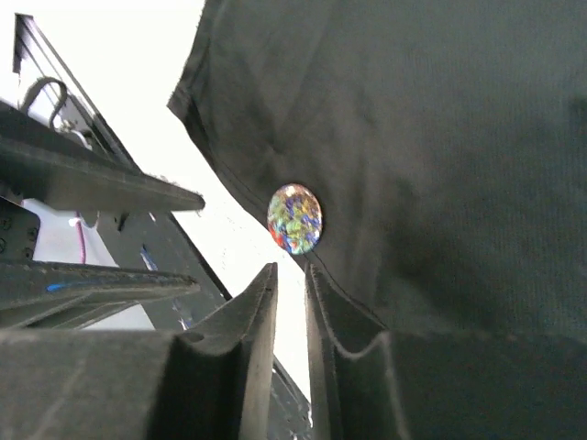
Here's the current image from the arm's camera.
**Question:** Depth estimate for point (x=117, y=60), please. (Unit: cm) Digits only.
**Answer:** 36.6

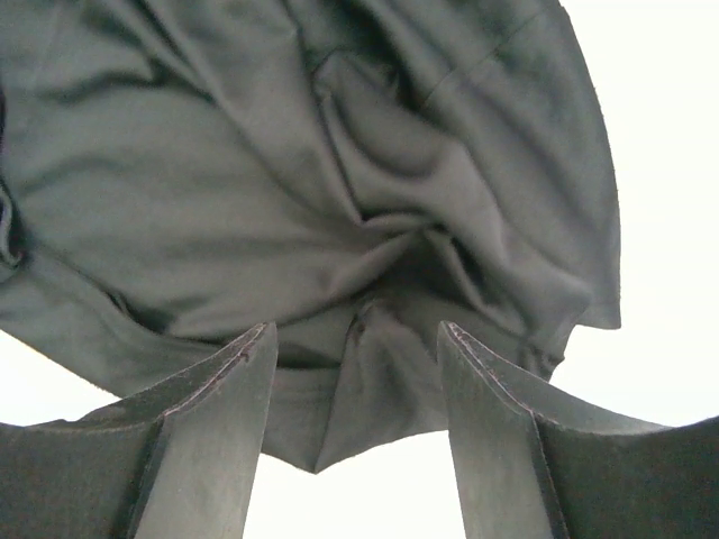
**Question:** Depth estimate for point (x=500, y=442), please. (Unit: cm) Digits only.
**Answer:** 8.3

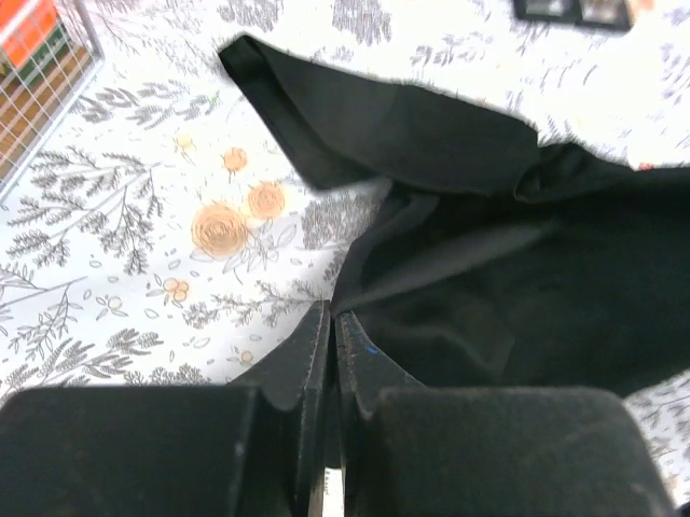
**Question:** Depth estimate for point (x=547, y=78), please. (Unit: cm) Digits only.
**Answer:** 41.1

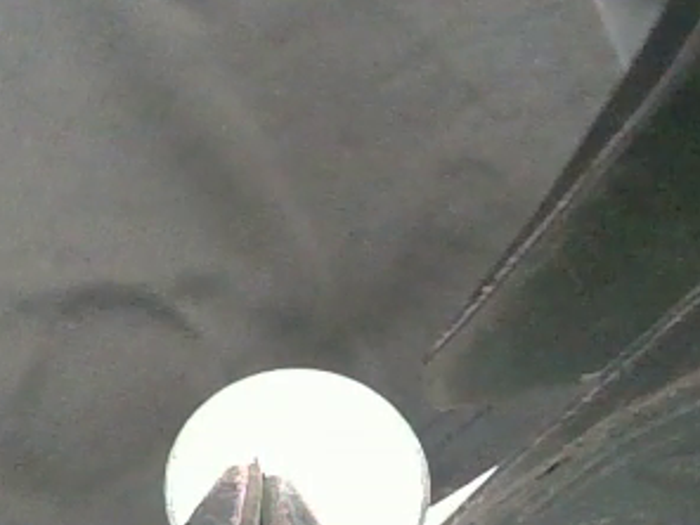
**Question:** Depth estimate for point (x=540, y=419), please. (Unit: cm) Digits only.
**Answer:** 27.3

